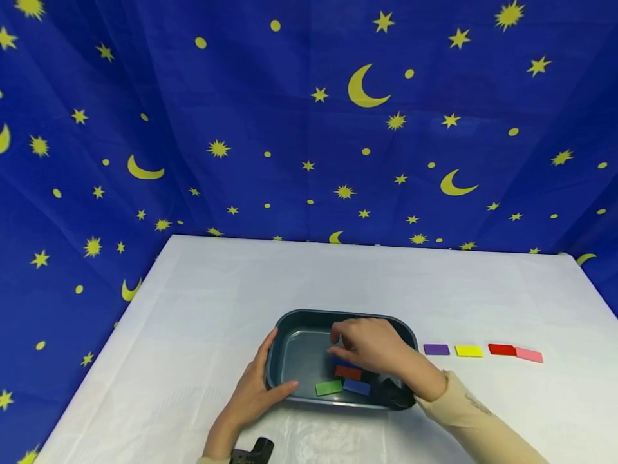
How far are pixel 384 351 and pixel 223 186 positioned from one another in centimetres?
46.1

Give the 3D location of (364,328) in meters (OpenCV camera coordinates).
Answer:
(0.077, 0.150, 0.426)

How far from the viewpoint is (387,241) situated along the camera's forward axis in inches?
29.70

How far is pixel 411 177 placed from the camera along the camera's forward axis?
1.985ft

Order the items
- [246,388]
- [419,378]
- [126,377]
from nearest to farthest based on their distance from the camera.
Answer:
[419,378], [246,388], [126,377]

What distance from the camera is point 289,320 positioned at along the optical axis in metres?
0.600

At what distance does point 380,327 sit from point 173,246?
22.07 inches

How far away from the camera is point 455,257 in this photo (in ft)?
2.430

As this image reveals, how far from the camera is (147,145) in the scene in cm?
58.6

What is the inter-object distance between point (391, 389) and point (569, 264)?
1.933ft

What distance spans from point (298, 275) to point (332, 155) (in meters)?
0.303

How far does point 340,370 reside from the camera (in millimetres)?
531

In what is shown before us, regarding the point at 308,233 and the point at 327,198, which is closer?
the point at 327,198

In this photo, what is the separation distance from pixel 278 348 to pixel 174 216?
431 mm

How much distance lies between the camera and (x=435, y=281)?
67.9 centimetres

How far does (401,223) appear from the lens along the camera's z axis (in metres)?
0.704

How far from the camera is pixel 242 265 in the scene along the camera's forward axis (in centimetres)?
71.2

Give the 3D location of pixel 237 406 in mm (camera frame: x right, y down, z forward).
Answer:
(-104, 284, 446)

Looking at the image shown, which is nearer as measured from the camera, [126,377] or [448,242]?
[126,377]

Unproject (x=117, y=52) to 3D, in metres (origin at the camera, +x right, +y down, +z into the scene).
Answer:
(-0.273, -0.284, 0.436)

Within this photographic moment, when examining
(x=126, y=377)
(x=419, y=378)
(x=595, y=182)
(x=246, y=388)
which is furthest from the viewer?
(x=595, y=182)

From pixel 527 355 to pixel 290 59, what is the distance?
696 millimetres

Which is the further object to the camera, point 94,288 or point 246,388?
point 94,288
